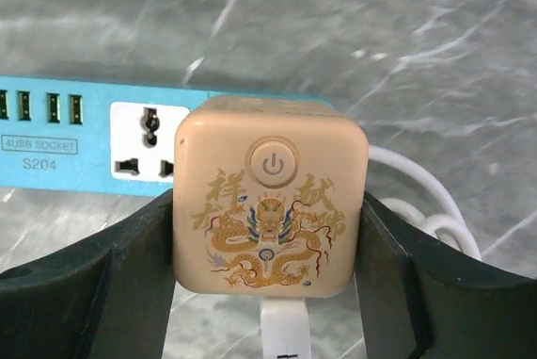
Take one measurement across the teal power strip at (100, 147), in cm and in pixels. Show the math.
Actual size ~ 4.7 cm
Endpoints: (97, 192), (105, 83)
Size in the image = sqrt((105 - 97)**2 + (192 - 83)**2) = 109 px
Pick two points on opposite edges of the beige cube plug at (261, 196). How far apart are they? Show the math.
Actual size ~ 5.4 cm
Endpoints: (173, 192), (361, 201)
Size in the image = sqrt((361 - 173)**2 + (201 - 192)**2) = 188 px
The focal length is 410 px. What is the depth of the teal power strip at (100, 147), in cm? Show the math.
Distance = focal length * actual size / size in the image = 410 * 4.7 / 109 = 17.7 cm
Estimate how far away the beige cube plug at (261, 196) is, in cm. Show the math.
Distance = focal length * actual size / size in the image = 410 * 5.4 / 188 = 11.8 cm
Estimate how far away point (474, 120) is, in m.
0.213
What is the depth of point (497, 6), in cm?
21.0
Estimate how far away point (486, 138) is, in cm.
21.3
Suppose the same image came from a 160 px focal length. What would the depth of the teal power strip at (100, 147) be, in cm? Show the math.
Distance = focal length * actual size / size in the image = 160 * 4.7 / 109 = 6.9 cm
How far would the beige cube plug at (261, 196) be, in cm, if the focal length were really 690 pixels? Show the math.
Distance = focal length * actual size / size in the image = 690 * 5.4 / 188 = 19.8 cm
